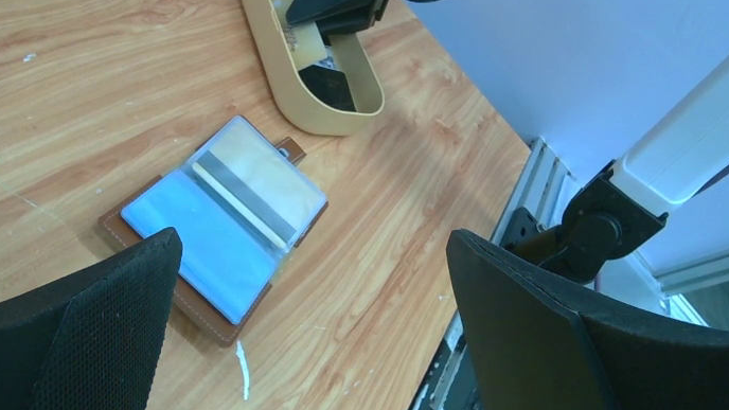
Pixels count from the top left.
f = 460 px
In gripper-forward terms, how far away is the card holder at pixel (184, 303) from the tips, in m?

~0.028m

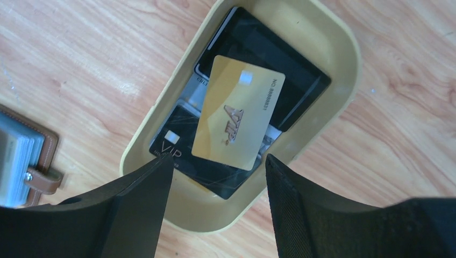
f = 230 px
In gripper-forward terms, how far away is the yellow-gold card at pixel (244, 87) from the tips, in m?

~0.055m

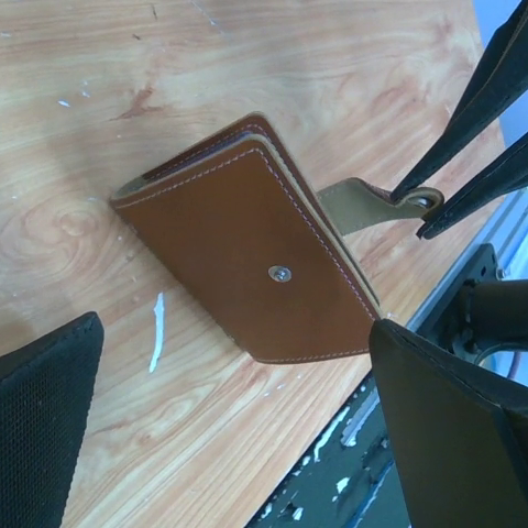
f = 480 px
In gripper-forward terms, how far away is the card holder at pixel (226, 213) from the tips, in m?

~0.042m

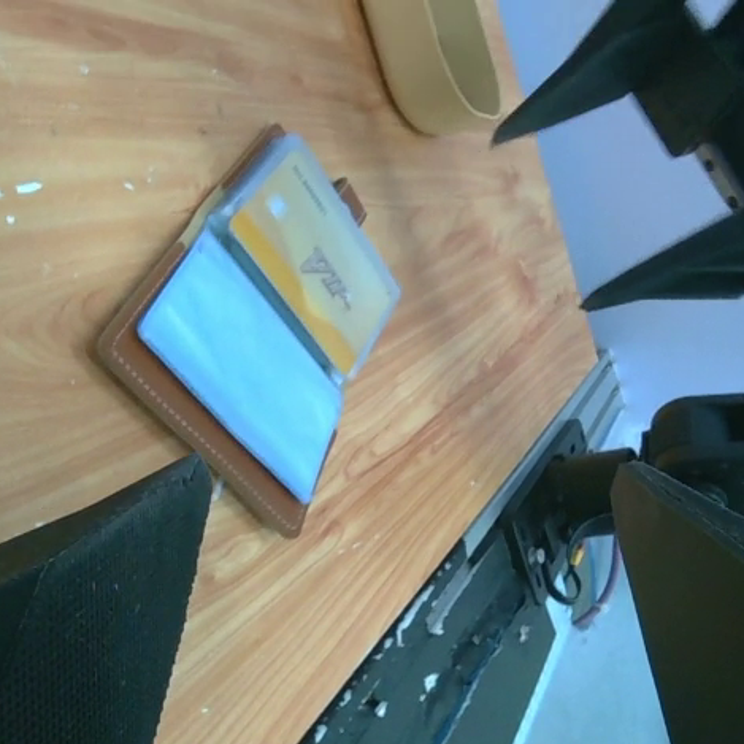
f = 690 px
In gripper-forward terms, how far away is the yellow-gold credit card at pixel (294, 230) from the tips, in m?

~0.150m

